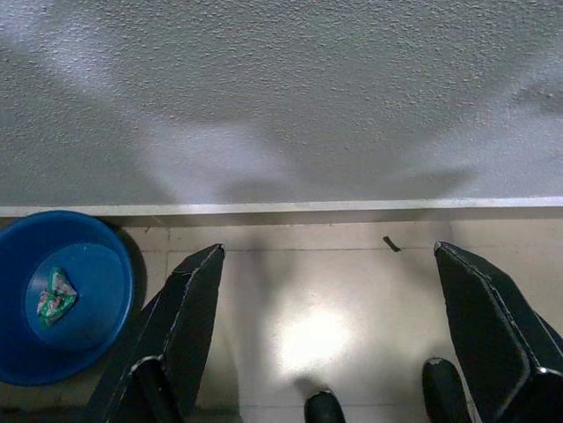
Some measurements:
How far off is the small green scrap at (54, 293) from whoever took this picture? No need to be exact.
67cm.
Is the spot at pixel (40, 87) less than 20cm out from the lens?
No.
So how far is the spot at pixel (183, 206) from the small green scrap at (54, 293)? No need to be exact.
30cm.
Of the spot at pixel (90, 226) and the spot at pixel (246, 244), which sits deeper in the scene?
The spot at pixel (246, 244).
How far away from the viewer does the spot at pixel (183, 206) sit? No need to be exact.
65cm.
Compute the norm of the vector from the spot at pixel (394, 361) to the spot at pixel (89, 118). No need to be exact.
65cm.
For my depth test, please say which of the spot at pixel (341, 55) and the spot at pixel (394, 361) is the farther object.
The spot at pixel (394, 361).
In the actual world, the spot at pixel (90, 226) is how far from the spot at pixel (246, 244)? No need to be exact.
30cm.
